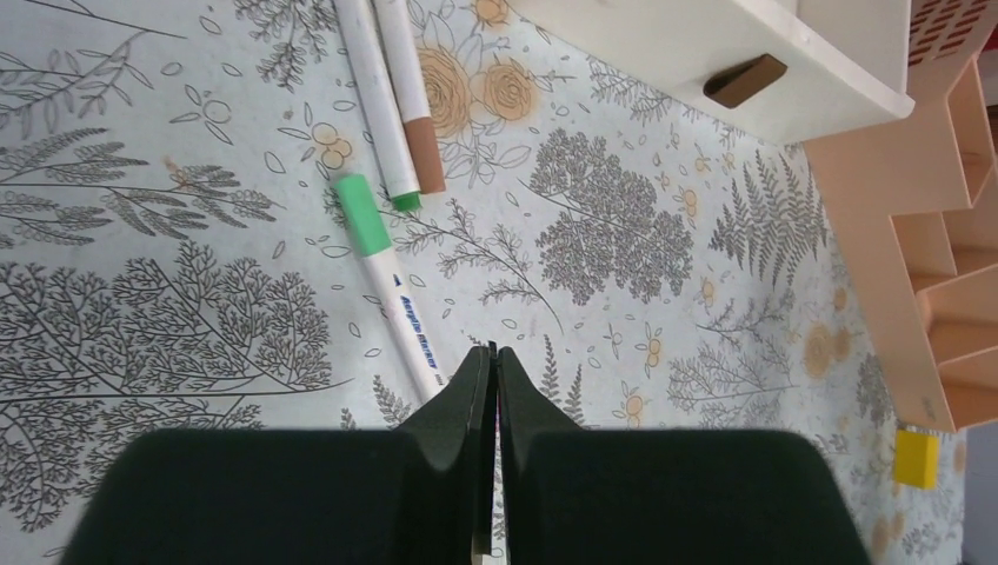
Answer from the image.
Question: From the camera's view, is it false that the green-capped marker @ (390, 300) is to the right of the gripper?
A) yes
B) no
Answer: A)

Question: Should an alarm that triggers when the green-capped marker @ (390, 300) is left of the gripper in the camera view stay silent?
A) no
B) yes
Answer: A)

